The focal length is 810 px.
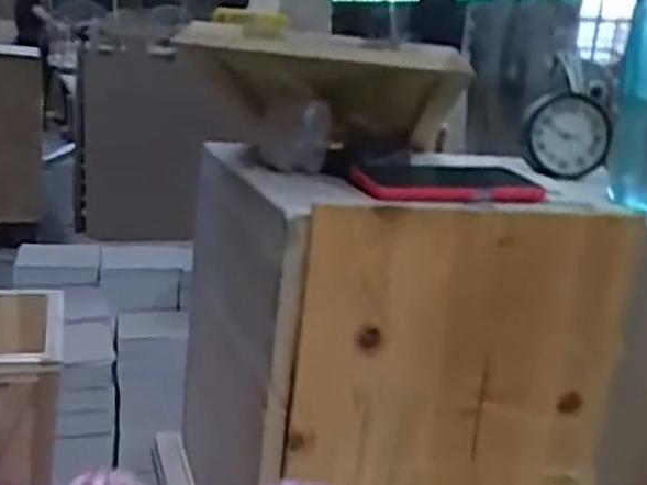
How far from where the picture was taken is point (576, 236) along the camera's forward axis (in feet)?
2.071

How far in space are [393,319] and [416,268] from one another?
4.4 cm

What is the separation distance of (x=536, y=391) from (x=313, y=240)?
249 millimetres

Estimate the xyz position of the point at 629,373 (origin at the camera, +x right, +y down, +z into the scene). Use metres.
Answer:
(0.300, 0.128, 0.792)

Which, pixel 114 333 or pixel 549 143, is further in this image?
pixel 114 333

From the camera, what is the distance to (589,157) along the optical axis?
0.864 metres

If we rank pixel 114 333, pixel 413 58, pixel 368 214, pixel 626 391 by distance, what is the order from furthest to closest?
1. pixel 114 333
2. pixel 626 391
3. pixel 413 58
4. pixel 368 214

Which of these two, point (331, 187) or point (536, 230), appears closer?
point (536, 230)

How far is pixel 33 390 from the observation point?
0.890m

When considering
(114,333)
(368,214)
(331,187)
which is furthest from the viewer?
(114,333)

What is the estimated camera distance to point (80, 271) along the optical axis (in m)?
2.015

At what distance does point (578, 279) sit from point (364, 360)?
18.3 cm

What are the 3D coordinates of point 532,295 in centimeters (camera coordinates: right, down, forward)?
(16.5, 4.2, 63.9)

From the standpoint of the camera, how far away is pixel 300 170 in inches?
28.66

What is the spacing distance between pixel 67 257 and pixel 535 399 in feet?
5.129

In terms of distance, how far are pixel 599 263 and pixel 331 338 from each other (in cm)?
22.4

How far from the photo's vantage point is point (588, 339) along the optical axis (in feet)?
2.181

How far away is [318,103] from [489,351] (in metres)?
0.271

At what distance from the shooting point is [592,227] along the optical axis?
0.633m

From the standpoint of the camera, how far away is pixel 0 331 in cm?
111.2

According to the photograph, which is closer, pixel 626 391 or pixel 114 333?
pixel 626 391

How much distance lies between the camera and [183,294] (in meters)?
2.059

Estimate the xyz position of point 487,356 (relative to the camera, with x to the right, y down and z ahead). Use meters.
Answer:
(0.131, 0.091, 0.645)
